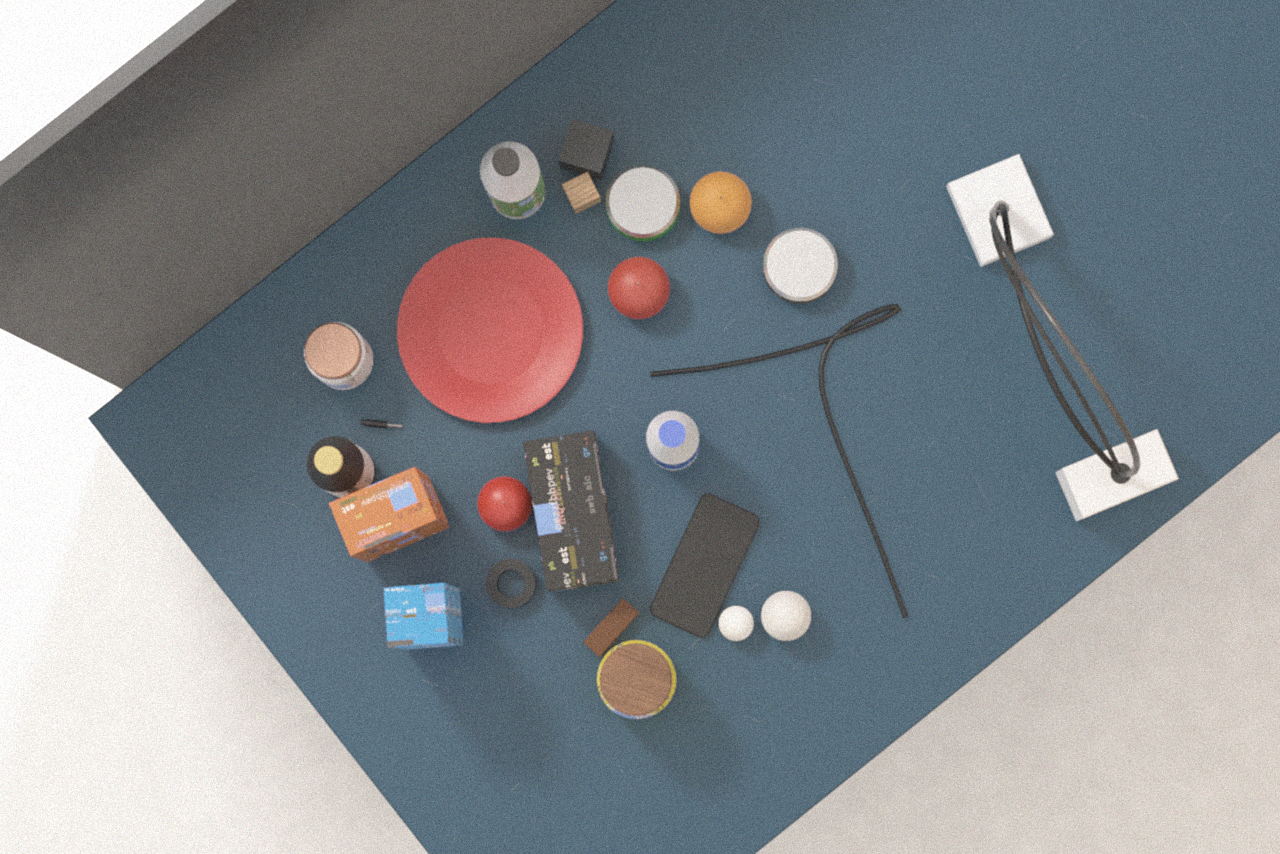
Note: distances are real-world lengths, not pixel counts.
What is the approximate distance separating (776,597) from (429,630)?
0.412 meters

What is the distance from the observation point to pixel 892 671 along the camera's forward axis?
3.418 m

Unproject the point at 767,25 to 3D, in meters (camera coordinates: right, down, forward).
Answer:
(0.148, -0.467, 3.485)

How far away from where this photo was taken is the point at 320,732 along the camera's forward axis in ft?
13.553

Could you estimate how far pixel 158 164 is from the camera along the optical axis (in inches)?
129.61

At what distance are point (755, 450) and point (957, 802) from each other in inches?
34.45

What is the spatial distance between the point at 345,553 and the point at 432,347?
257mm

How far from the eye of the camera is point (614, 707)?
3.296 metres

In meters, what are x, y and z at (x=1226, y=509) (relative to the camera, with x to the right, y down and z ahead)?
(0.809, 0.114, 4.129)

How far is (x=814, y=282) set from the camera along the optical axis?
342.3cm

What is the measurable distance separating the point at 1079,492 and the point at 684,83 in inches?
25.92

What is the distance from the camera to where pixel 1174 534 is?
4.128 metres

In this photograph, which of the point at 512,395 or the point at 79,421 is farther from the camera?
the point at 79,421

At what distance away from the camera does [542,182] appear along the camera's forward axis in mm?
3414

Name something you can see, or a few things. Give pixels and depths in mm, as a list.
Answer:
- box (423,616): 3232 mm

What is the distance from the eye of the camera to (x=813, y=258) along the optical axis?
3425 mm

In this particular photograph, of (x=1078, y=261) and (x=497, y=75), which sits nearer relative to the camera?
(x=1078, y=261)
